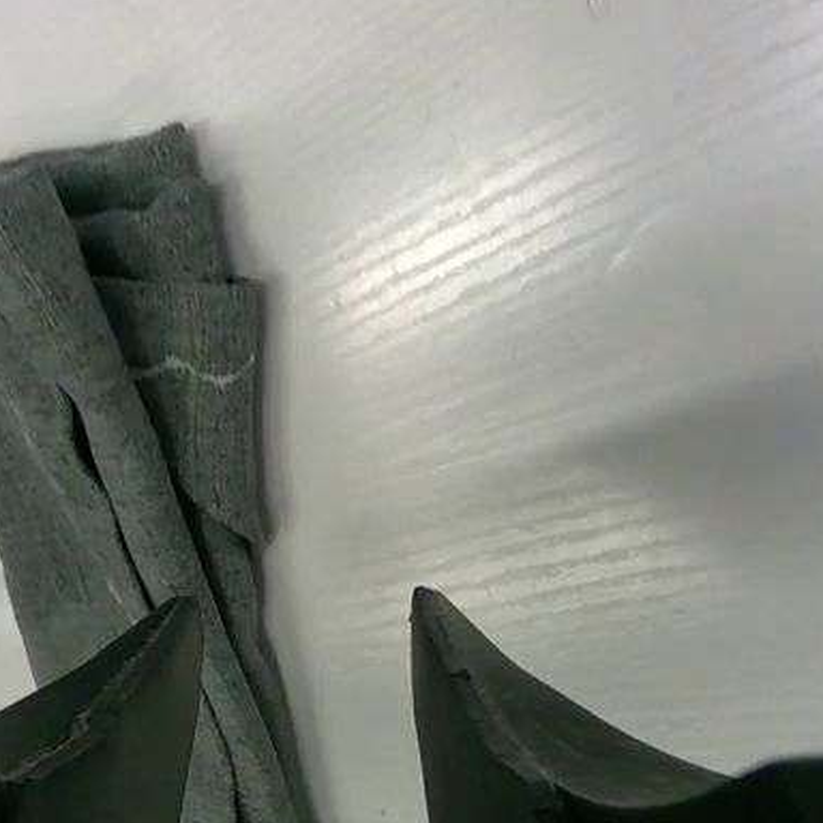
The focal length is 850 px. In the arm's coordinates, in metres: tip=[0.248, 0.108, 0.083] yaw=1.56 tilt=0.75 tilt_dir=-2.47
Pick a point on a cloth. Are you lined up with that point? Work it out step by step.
Cloth: pixel (95, 326)
Spot straight below the gripper: (440, 516)
Offset right in the image ≈ -0.063 m
Offset up in the image ≈ 0.044 m
Image right, in the arm's axes = (cos(yaw), sin(yaw)) = (cos(1.56), sin(1.56)) = (0.011, 1.000)
Image up, in the arm's axes = (-sin(yaw), cos(yaw)) = (-1.000, 0.011)
Move = offset right × image right + offset up × image up = -0.063 × (0.011, 1.000) + 0.044 × (-1.000, 0.011) = (-0.045, -0.063) m
New position = tip + move = (0.248, 0.108) + (-0.045, -0.063) = (0.203, 0.045) m
Distance to move = √((-0.045)² + (-0.063)²) = 0.077 m
Lined up (within 0.02 m)? 0.077 ≥ 0.02, so no
